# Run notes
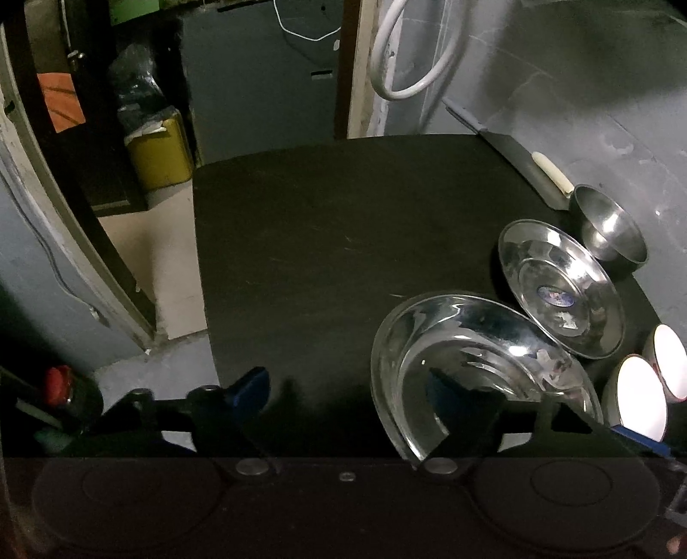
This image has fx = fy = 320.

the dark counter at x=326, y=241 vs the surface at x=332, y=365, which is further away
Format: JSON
{"estimate": "dark counter at x=326, y=241"}
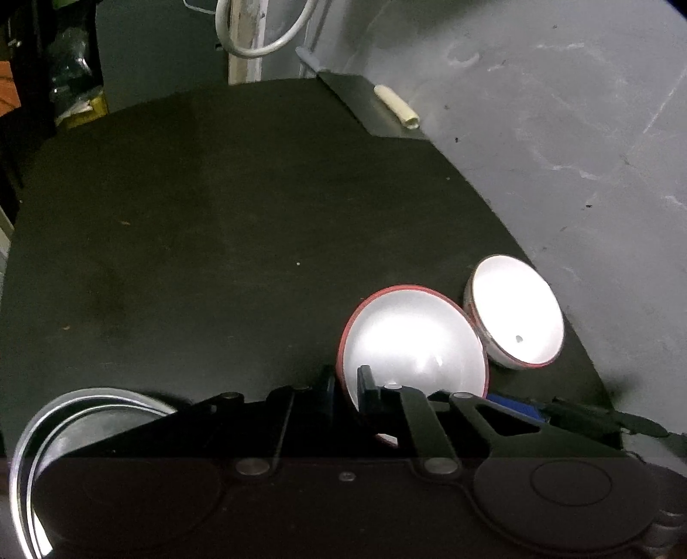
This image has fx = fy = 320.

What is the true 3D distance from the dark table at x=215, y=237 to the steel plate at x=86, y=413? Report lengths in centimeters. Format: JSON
{"estimate_cm": 15.0}
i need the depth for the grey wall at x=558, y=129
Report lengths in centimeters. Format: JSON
{"estimate_cm": 20.1}
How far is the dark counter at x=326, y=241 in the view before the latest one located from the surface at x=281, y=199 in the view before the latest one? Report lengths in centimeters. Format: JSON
{"estimate_cm": 7.0}
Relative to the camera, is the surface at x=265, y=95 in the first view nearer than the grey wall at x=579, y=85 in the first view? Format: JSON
{"estimate": false}
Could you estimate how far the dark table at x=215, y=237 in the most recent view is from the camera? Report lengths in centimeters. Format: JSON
{"estimate_cm": 21.8}
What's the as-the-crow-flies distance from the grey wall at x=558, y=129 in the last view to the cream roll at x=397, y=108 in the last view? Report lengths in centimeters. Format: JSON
{"estimate_cm": 20.5}
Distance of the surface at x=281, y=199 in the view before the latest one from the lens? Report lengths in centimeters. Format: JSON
{"estimate_cm": 29.5}
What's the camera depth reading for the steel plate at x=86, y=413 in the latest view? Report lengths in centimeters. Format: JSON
{"estimate_cm": 11.4}
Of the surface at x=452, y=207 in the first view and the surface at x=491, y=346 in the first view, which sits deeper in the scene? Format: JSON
{"estimate": "surface at x=452, y=207 in the first view"}
